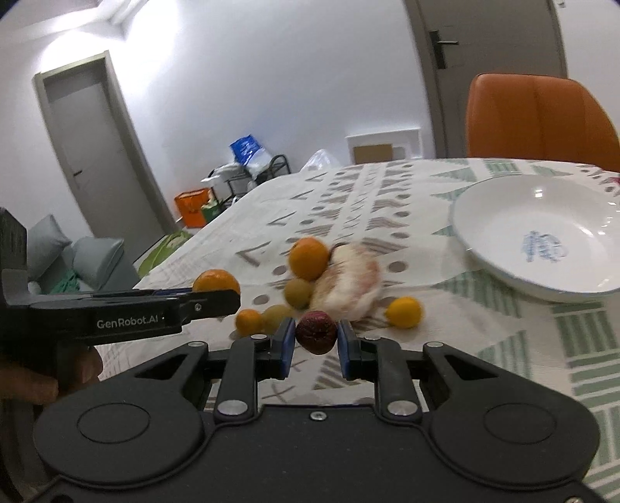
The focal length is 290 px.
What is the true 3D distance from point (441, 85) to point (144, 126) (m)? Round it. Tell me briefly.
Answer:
Looks like 2.5 m.
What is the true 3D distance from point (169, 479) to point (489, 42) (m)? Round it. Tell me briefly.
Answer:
Looks like 1.8 m.
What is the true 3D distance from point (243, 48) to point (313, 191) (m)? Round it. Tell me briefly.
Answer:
Looks like 1.7 m.
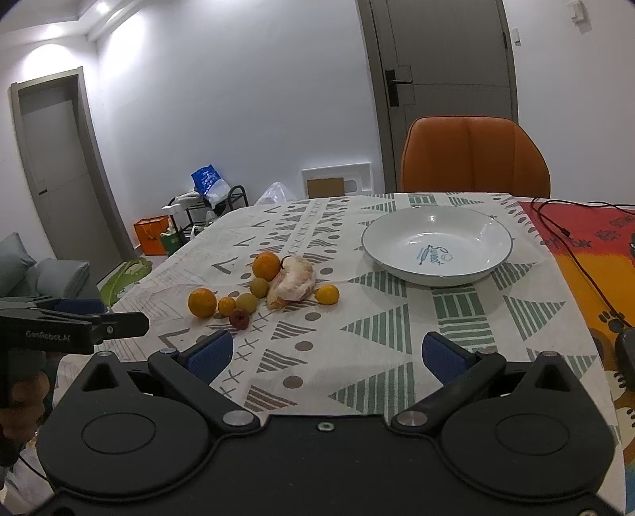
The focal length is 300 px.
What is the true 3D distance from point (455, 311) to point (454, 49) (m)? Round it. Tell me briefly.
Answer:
Looks like 1.7 m.
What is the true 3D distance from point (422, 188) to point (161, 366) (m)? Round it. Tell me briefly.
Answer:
Looks like 0.8 m.
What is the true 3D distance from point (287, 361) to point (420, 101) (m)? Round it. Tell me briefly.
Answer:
Looks like 1.7 m.
